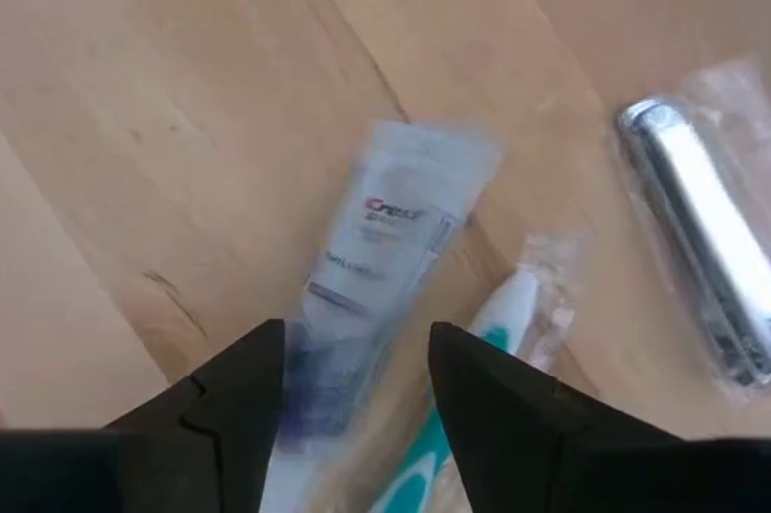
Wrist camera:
how much to nudge the hand left or right for the nail clipper at [704, 242]
right by 87 millimetres
How much left-right adjustment before the fingers are lined up with the teal toothbrush at [511, 309]?
right by 38 millimetres
How far do you have to raise or lower the gripper, in its own frame, to point straight at the nail clipper at [704, 242]?
up by 19 millimetres
How far in front of the tool tip does the nail clipper at [704, 242] sit along the gripper's axis, ignoring sideways offset?
approx. 16 millimetres
From the tips of the fingers, how far is it to the Crest toothpaste tube at [376, 272]?
approx. 16 millimetres
